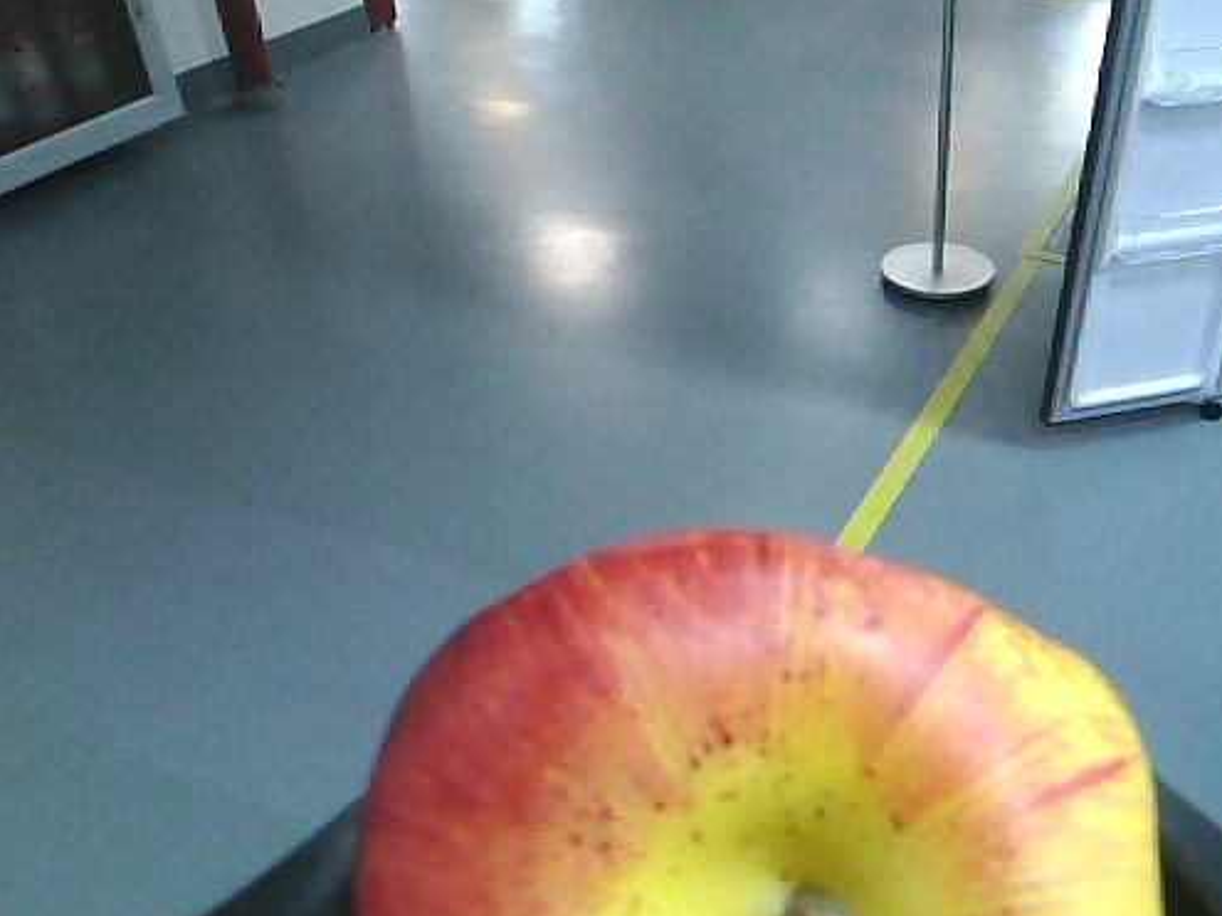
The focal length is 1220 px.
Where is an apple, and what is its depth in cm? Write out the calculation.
Position in the image: (764, 835)
Edge pixels: (359, 854), (1159, 854)
Size in pixels = 1159 − 359 = 800 px
True size ≈ 6.0 cm
Distance from the camera = focal length × true size ÷ size in pixels = 1220 × 6.0 ÷ 800 = 9.2 cm
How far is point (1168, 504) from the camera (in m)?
2.209
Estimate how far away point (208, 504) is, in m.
2.206
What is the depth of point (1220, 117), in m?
2.016
